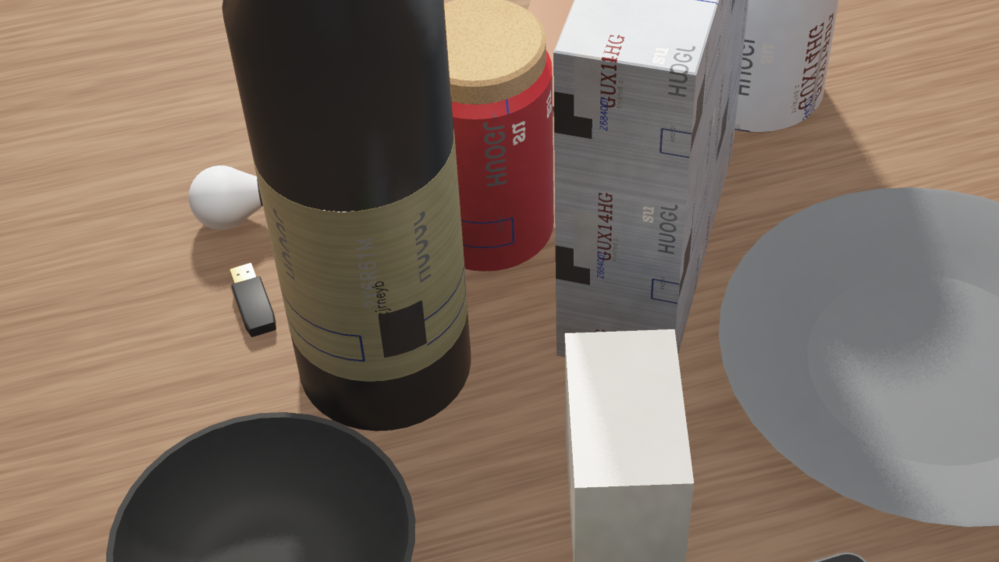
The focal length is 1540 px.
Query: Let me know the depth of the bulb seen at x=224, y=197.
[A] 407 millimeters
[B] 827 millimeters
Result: [B]
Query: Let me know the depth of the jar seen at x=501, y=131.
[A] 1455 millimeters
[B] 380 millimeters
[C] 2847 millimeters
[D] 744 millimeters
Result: [D]
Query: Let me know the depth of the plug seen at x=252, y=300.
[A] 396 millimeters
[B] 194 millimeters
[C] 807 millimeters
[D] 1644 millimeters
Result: [C]
